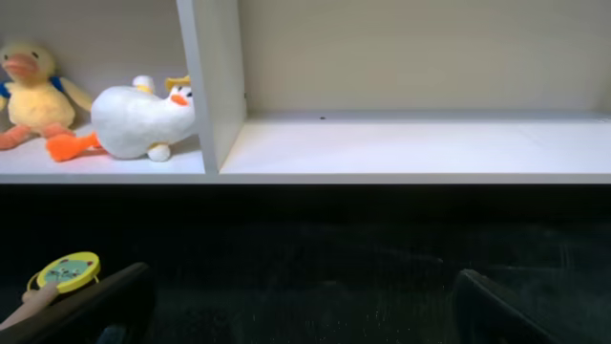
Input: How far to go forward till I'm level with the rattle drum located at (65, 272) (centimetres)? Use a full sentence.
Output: Measured along the approach axis, the fingertips are short of the rattle drum located at (65, 272) by 13.4 centimetres.
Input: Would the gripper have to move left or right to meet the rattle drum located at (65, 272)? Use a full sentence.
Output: To center on the rattle drum located at (65, 272), the arm must translate left.
